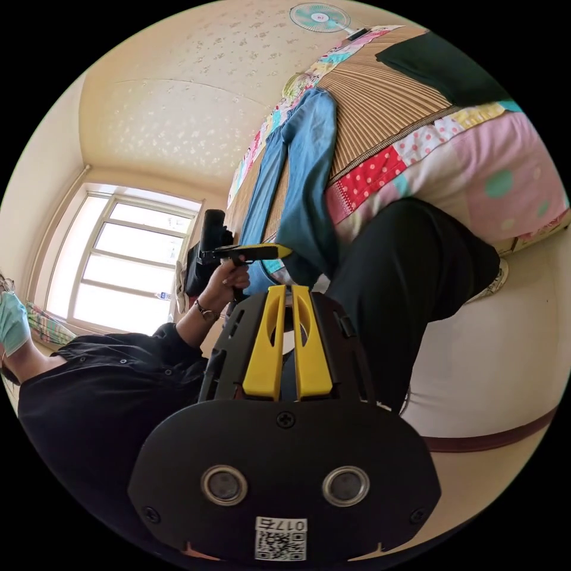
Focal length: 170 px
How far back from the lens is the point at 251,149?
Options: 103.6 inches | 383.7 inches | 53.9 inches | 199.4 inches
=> 53.9 inches
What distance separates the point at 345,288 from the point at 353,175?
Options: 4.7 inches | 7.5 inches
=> 7.5 inches
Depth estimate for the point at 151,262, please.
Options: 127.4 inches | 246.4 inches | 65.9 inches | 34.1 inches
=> 65.9 inches
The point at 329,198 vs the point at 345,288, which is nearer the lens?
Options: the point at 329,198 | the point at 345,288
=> the point at 345,288
